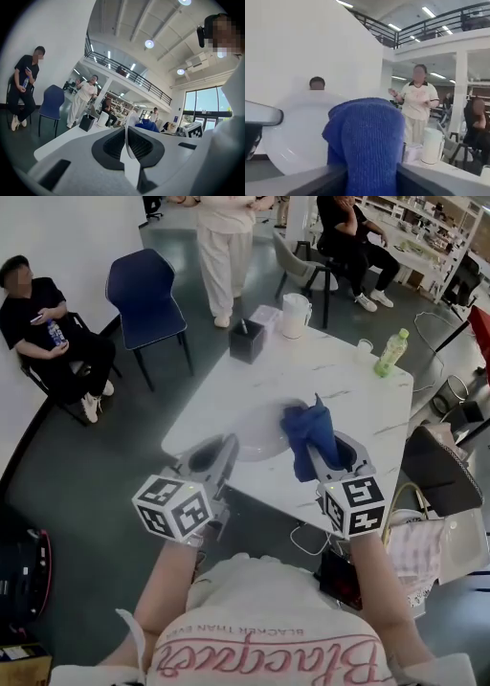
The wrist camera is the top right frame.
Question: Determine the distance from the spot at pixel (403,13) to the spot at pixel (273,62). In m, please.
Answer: 6.71 meters

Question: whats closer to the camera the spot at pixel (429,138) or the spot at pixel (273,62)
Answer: The spot at pixel (429,138)

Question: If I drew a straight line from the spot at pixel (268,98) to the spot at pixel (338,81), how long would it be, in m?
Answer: 1.03 meters

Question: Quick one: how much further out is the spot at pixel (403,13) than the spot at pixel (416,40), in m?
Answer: 1.30 meters

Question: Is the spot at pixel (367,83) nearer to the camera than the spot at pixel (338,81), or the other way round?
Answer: The spot at pixel (338,81)

